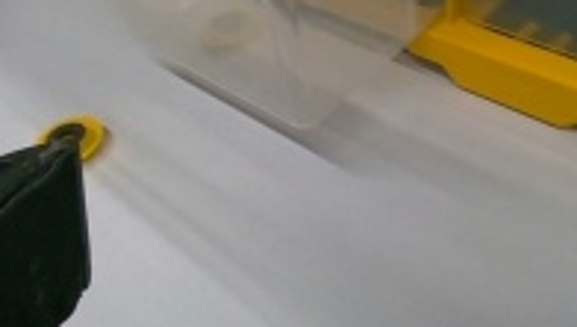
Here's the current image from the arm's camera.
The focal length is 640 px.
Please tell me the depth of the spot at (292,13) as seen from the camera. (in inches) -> 7.9 in.
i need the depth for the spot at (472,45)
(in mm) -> 258 mm.
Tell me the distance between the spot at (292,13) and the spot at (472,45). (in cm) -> 9.4 cm.
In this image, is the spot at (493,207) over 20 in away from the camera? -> Nope.
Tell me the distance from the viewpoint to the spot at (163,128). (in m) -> 0.287 m.
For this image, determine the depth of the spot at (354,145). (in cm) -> 25.9 cm.
